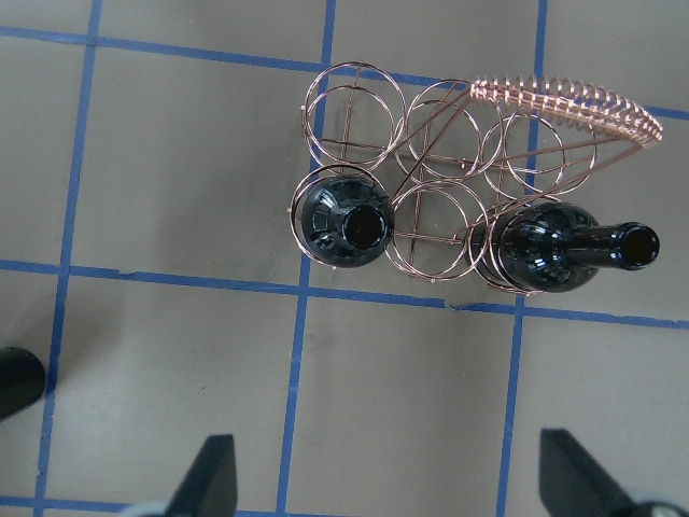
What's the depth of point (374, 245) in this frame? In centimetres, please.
28.3
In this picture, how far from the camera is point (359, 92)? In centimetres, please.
54.2
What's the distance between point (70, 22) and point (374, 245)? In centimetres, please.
45.0
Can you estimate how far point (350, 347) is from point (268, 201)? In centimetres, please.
17.8
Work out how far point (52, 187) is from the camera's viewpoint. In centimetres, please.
51.3
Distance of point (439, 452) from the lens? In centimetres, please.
54.2
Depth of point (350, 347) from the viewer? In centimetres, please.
53.6
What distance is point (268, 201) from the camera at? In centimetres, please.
53.2
